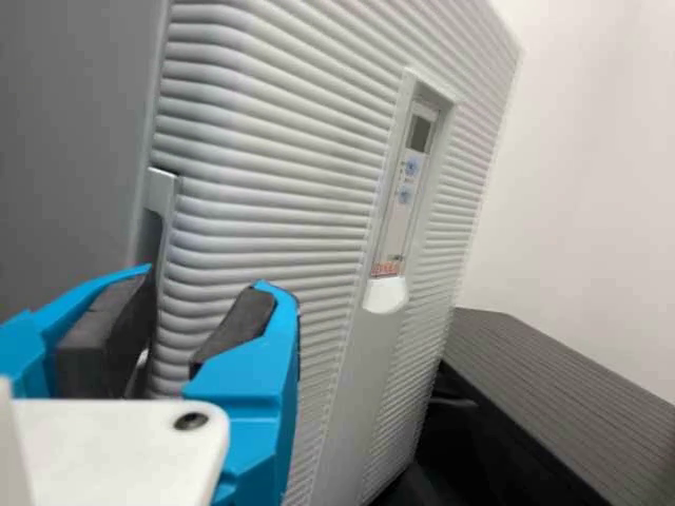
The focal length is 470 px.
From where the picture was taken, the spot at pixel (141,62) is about 19.0 centimeters away.
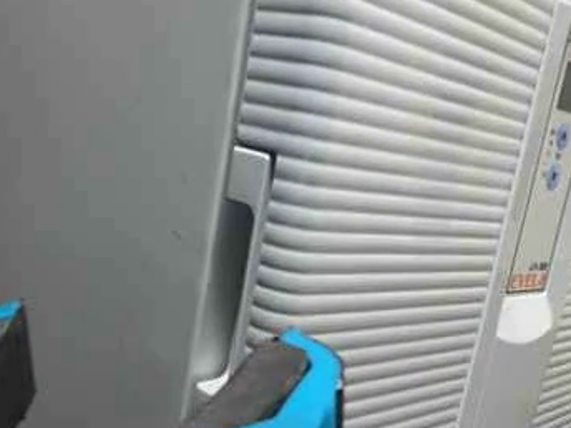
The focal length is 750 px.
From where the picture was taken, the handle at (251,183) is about 23.7 centimeters away.
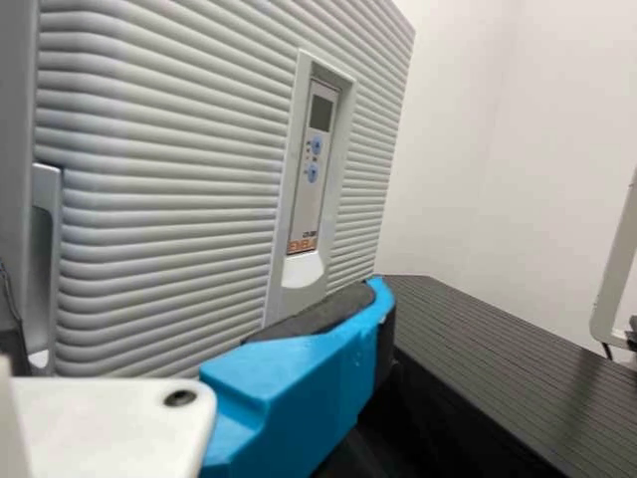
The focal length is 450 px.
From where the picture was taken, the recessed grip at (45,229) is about 18.1 centimeters away.
